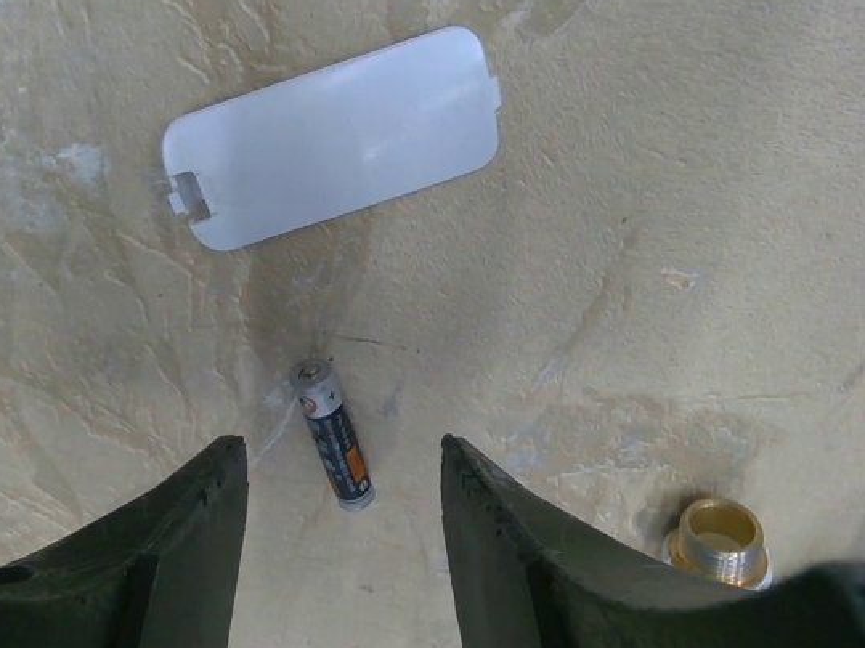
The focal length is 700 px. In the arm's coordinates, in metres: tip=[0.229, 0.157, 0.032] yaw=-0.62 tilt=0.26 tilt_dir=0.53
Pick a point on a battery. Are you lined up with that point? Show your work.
Battery: at (334, 456)
Going straight down, the gripper lands at: (338, 413)
Error right in the image ≈ -0.002 m
Error up in the image ≈ -0.013 m
Image right, in the arm's axes = (cos(yaw), sin(yaw)) = (cos(-0.62), sin(-0.62)) = (0.814, -0.581)
Image up, in the arm's axes = (-sin(yaw), cos(yaw)) = (0.581, 0.814)
Move = error right × image right + error up × image up = -0.002 × (0.814, -0.581) + (-0.013) × (0.581, 0.814) = (-0.009, -0.009) m
New position = tip + move = (0.229, 0.157) + (-0.009, -0.009) = (0.220, 0.148) m
Length of the move = √((-0.009)² + (-0.009)²) = 0.013 m
Lined up (within 0.02 m)? 0.013 < 0.02, so yes
